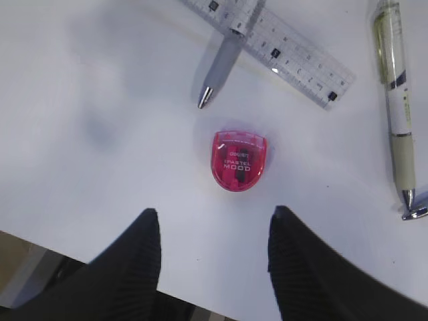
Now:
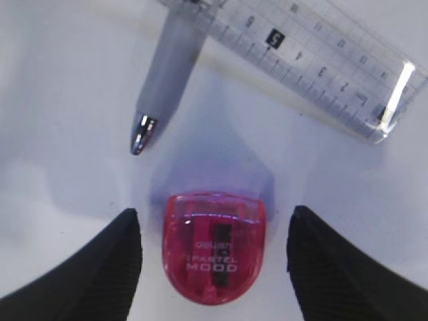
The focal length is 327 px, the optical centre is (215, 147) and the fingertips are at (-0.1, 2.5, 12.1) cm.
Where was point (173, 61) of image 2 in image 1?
[225, 60]
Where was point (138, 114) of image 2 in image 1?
[204, 86]
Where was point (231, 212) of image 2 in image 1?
[248, 141]
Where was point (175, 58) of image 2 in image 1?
[226, 58]
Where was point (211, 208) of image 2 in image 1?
[238, 138]
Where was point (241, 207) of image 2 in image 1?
[254, 139]
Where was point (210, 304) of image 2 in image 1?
[234, 190]
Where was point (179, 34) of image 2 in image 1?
[228, 48]
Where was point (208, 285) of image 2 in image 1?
[234, 178]
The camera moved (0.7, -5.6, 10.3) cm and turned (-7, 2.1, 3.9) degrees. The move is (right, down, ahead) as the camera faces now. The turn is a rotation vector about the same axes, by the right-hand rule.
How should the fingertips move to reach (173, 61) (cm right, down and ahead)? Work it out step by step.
Same point in image 1: (225, 60)
Lens distortion: small
Corrected for the turn = (225, 60) rotated by (7, -2.1, -3.9) degrees = (206, 16)
Shift in y = 16 − 61 = -45 px
Pixels from centre = 16 − 147 = -131 px
Depth = (focal length × move down − pixels from centre × move ahead) / shift = (327 × (-5.6) − (-131) × 10.3) / (-45) = (-1831.2 − (-1349.3)) / (-45) = -481.9 / (-45) = 10.7 cm
Right of the camera = (x − centre x) × depth / focal length = (173 − 215) × 10.7 / 327 = -1.4 cm
Down from the camera = (y − centre y) × depth / focal length = (61 − 147) × 10.7 / 327 = -2.8 cm
From the fingertips = (right, down, depth) − fingertips = (-1.4, -2.8, 10.7) − (-0.1, 2.5, 12.1) = (-1.3, -5.3, -1.4) cm
Would closing now pinch that exact spot? no
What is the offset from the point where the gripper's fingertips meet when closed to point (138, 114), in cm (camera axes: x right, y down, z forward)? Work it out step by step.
Same point in image 1: (204, 86)
Lens distortion: small
Corrected for the turn = (204, 86) rotated by (7, -2.1, -3.9) degrees = (186, 45)
Shift in y = 45 − 114 = -69 px
Pixels from centre = 45 − 147 = -102 px
Depth = (focal length × move down − pixels from centre × move ahead) / shift = (327 × (-5.6) − (-102) × 10.3) / (-69) = (-1831.2 − (-1050.6)) / (-69) = -780.6 / (-69) = 11.3 cm
Right of the camera = (x − centre x) × depth / focal length = (138 − 215) × 11.3 / 327 = -2.7 cm
Down from the camera = (y − centre y) × depth / focal length = (114 − 147) × 11.3 / 327 = -1.1 cm
From the fingertips = (right, down, depth) − fingertips = (-2.7, -1.1, 11.3) − (-0.1, 2.5, 12.1) = (-2.6, -3.6, -0.8) cm
Would closing now pinch that exact spot? no
